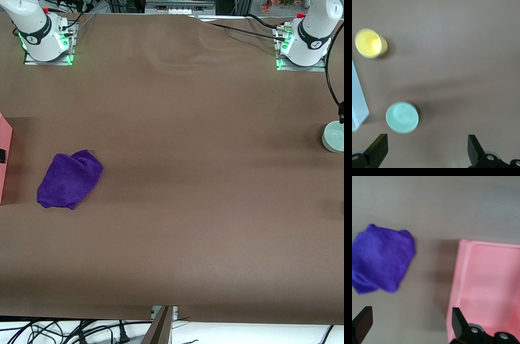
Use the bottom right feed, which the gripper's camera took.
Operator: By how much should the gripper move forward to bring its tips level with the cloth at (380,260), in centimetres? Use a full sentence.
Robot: In the gripper's forward direction, the gap from the tips to the cloth at (380,260) measures 23.0 cm.
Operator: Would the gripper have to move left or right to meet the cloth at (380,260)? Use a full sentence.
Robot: In this image, the cloth at (380,260) sits on the gripper's left.
